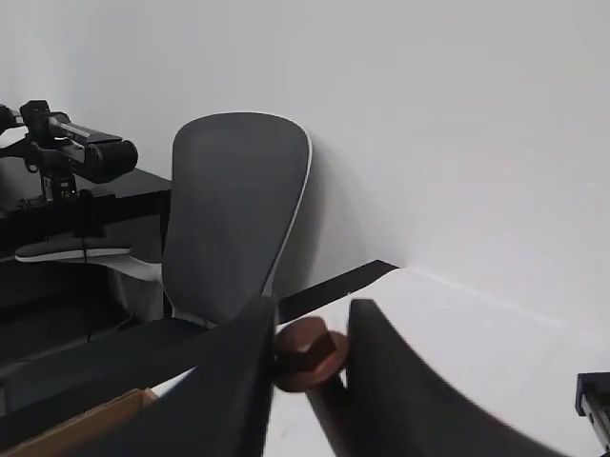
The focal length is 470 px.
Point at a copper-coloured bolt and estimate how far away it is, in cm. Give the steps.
Location: (303, 355)
Edge pixels: (279, 387), (343, 386)
Size in pixels = sqrt((343 - 279)**2 + (387 - 386)**2) = 64 px
True size ~ 1.5 cm
Distance = focal length * true size / size in pixels = 470 * 1.5 / 64 = 11.0 cm
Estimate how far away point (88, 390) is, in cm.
54.0
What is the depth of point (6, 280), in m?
2.136
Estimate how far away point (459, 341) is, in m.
0.652
